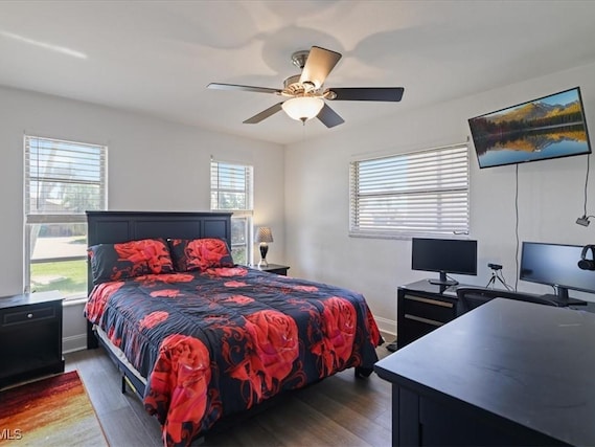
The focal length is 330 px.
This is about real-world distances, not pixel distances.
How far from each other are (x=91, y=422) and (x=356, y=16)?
3100 millimetres

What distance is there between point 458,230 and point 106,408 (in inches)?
138

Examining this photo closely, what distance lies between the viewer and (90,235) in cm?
339

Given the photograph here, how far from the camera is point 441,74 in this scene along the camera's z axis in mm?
2867

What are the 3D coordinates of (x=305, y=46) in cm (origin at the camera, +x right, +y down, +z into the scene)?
(5, -125, 233)

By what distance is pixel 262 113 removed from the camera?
2752 mm

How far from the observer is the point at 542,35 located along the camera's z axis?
89.7 inches

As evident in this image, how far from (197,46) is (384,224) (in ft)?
9.35

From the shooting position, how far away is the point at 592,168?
107 inches

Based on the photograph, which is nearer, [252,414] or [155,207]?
[252,414]

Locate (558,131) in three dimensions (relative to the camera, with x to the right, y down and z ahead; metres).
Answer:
(1.94, -0.69, 2.54)

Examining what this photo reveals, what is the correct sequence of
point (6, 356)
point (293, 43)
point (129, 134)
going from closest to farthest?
point (293, 43) → point (6, 356) → point (129, 134)

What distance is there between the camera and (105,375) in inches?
109

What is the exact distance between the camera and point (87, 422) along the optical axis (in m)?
2.14

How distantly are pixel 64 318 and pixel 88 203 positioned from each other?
1.20 meters

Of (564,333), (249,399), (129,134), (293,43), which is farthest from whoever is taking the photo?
(129,134)

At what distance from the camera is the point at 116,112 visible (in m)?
3.61

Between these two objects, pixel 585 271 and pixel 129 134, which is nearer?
pixel 585 271

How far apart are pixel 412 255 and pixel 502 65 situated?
6.01 ft

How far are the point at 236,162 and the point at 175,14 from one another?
2826mm

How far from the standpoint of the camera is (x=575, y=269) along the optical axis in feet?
8.24

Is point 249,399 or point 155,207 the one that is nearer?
point 249,399

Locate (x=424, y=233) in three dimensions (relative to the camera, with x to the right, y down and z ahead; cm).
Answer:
(141, 12, 375)
